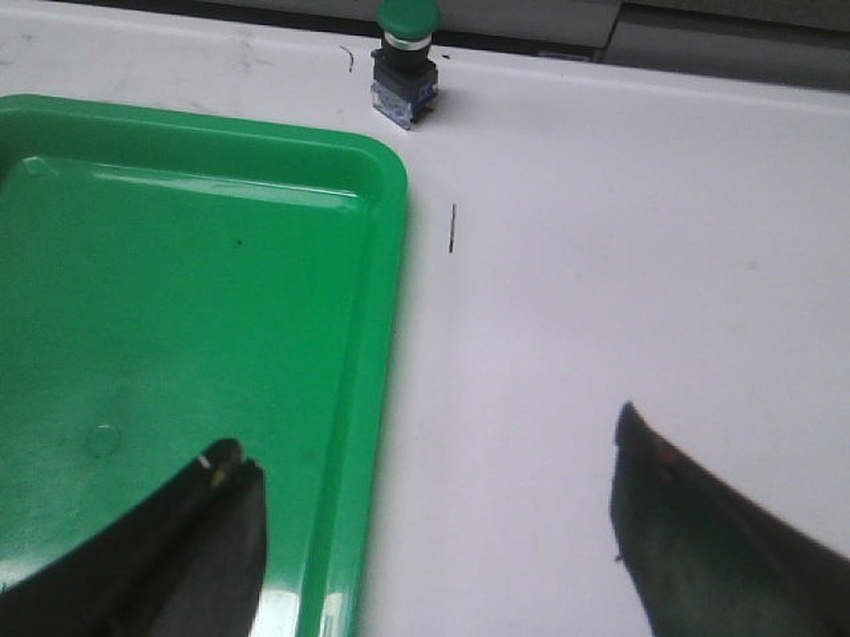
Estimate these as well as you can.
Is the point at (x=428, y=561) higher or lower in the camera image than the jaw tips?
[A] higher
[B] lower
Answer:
B
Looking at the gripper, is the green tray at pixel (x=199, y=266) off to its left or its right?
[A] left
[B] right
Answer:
A
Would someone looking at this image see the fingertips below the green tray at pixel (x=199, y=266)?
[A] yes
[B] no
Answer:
A
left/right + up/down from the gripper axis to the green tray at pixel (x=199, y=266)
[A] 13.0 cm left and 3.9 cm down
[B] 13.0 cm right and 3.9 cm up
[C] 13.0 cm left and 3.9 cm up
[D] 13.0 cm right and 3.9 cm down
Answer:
A
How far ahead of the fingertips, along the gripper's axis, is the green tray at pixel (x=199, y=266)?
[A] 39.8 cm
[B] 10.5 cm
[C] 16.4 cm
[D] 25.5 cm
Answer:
D
